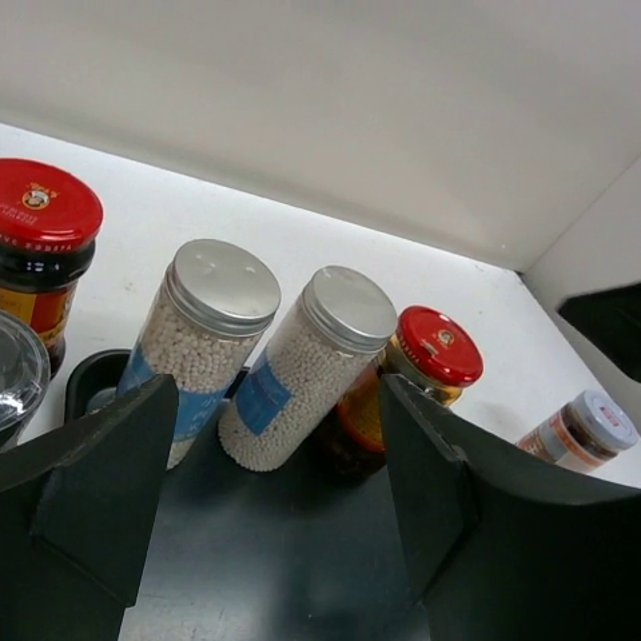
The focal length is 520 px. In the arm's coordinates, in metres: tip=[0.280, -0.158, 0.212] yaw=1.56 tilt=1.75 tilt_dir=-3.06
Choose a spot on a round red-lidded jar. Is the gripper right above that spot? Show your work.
Round red-lidded jar: at (27, 223)
Going straight down, the gripper lands at: (102, 632)
Offset right in the image ≈ -0.102 m
Offset up in the image ≈ 0.113 m
Image right, in the arm's axes = (cos(yaw), sin(yaw)) = (cos(1.56), sin(1.56)) = (0.011, 1.000)
Image up, in the arm's axes = (-sin(yaw), cos(yaw)) = (-1.000, 0.011)
Move = offset right * image right + offset up * image up = -0.102 * (0.011, 1.000) + 0.113 * (-1.000, 0.011) = (-0.114, -0.101) m
Goal = tip + move = (0.280, -0.158) + (-0.114, -0.101) = (0.166, -0.259) m
Length of the move = sqrt((-0.114)^2 + (-0.101)^2) = 0.152 m
Lined up (within 0.02 m)? 0.152 >= 0.02, so no
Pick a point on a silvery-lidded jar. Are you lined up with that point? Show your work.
Silvery-lidded jar: at (217, 301)
Going straight down, the gripper lands at: (102, 632)
Offset right in the image ≈ -0.011 m (as if seen from straight overhead; perspective puts the point's pixel right of the landing spot)
Offset up in the image ≈ 0.091 m
Image right, in the arm's axes = (cos(yaw), sin(yaw)) = (cos(1.56), sin(1.56)) = (0.011, 1.000)
Image up, in the arm's axes = (-sin(yaw), cos(yaw)) = (-1.000, 0.011)
Move = offset right * image right + offset up * image up = -0.011 * (0.011, 1.000) + 0.091 * (-1.000, 0.011) = (-0.091, -0.010) m
Goal = tip + move = (0.280, -0.158) + (-0.091, -0.010) = (0.189, -0.168) m
Length of the move = sqrt((-0.091)^2 + (-0.010)^2) = 0.092 m
Lined up (within 0.02 m)? 0.092 >= 0.02, so no
